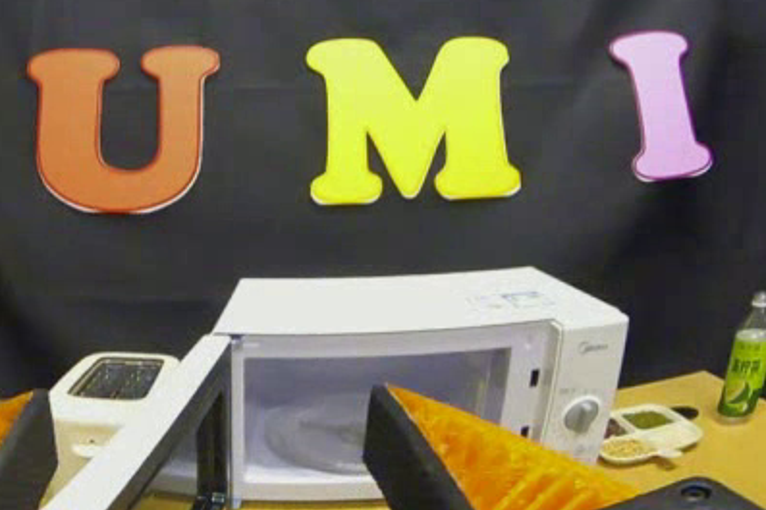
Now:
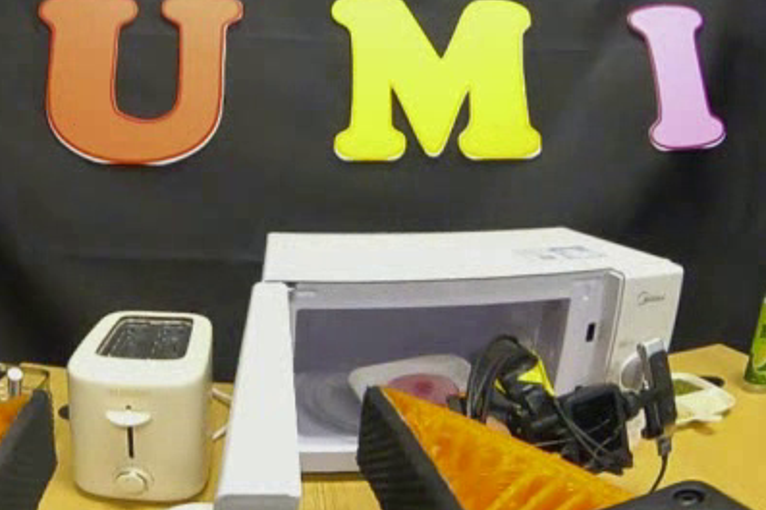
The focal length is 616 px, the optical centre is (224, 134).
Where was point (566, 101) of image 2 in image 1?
[546, 136]
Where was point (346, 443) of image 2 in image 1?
[299, 473]
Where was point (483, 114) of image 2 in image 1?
[459, 154]
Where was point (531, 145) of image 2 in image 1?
[509, 183]
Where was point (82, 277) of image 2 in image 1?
[73, 318]
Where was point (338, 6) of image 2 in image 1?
[313, 53]
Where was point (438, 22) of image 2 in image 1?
[414, 63]
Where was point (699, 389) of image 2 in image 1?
[667, 421]
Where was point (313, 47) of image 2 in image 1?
[289, 94]
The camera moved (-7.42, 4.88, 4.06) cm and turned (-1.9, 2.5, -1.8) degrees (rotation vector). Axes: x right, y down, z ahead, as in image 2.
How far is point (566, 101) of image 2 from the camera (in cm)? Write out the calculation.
In image 1: (546, 136)
Lens distortion: too large to triangulate
Estimated depth: about 89.6 cm
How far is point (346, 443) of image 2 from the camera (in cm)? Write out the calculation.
In image 1: (299, 473)
Lens distortion: too large to triangulate
Estimated depth: about 50.9 cm
